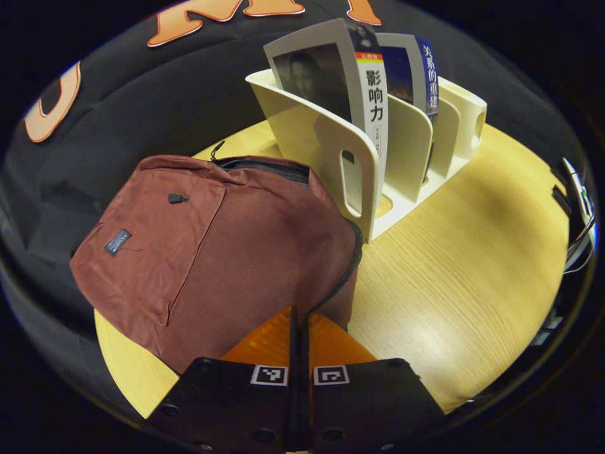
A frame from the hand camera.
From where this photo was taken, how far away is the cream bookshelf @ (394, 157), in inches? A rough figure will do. 8 in, roughly.
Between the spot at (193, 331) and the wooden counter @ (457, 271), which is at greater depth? Looks like the wooden counter @ (457, 271).
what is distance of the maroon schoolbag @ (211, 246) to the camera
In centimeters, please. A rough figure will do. The maroon schoolbag @ (211, 246) sits about 21 cm away.
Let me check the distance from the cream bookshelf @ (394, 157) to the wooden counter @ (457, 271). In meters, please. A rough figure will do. Somewhere around 0.17 m.
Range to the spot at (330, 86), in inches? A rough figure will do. Around 5 in.
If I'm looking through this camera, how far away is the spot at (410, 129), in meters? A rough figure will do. About 0.15 m from the camera.
